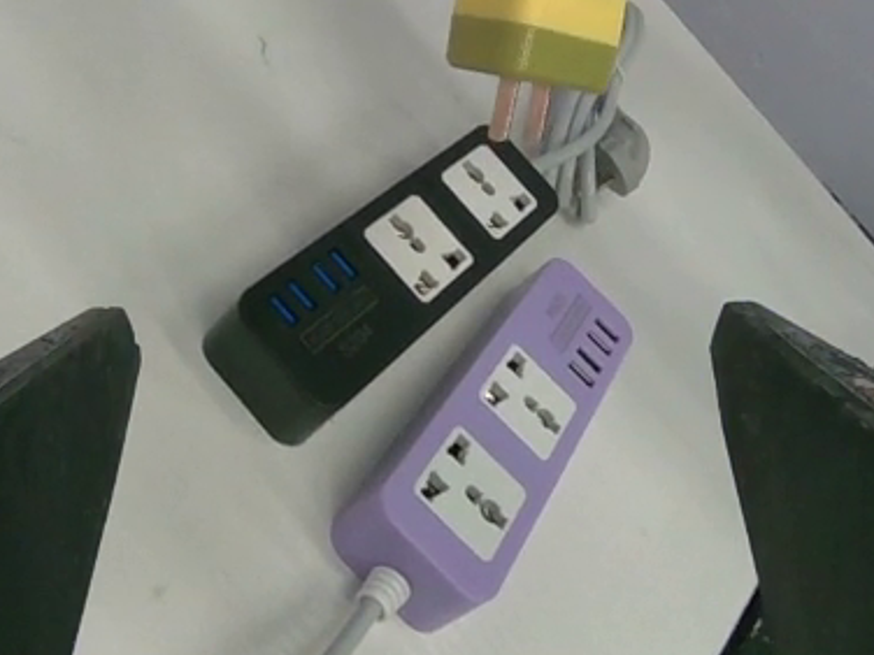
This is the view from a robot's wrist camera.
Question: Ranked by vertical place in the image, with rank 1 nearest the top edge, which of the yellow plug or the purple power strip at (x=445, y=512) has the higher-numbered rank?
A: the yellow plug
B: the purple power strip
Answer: B

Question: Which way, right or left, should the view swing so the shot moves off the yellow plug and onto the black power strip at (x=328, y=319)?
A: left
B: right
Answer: A

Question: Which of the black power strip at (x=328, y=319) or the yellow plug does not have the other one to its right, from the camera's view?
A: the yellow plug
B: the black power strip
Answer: A

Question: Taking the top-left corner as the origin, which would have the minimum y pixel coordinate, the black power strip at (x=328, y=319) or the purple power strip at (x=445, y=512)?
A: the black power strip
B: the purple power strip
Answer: A

